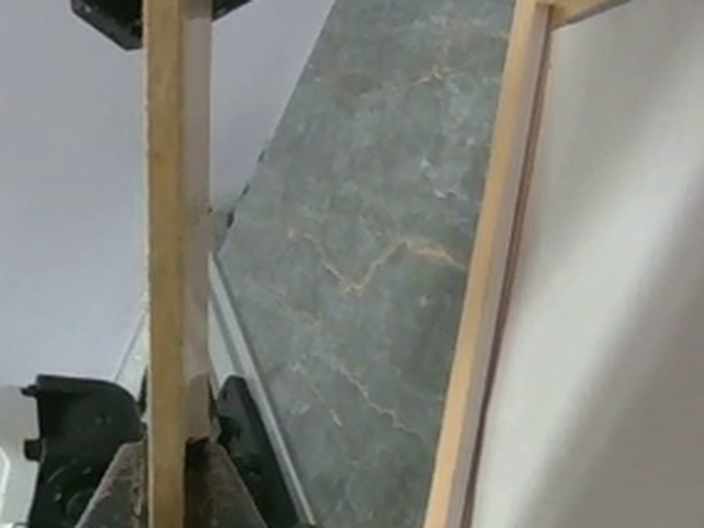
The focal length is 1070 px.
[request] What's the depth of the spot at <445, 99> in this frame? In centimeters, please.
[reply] The camera is 57.6 cm from the spot at <445, 99>.
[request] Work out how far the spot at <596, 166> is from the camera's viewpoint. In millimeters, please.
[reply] It's roughly 459 mm from the lens.
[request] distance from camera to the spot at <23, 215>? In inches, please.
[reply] It's roughly 32.9 in from the lens.
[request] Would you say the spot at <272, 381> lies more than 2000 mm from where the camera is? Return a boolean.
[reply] False
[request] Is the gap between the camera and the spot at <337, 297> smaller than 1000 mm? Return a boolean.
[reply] True
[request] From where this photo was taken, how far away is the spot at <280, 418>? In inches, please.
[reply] Looks like 25.5 in.
